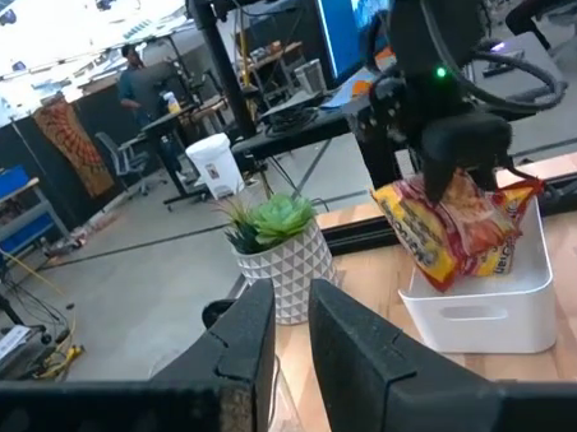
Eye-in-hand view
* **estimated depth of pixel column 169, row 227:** 437.7 centimetres
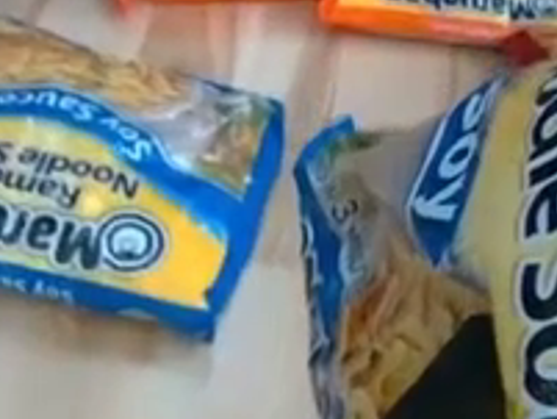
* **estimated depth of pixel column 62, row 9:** 42.4 centimetres
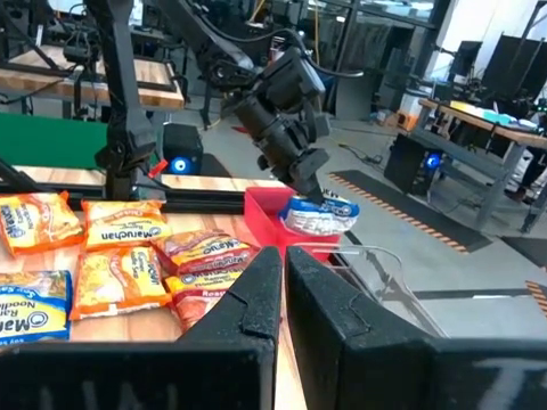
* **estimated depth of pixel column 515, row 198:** 351.9 centimetres
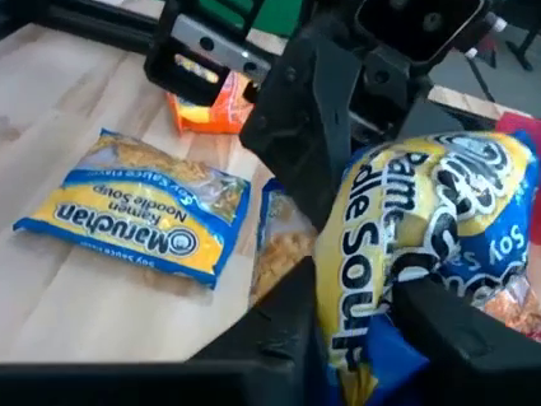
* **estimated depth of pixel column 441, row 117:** 16.9 centimetres
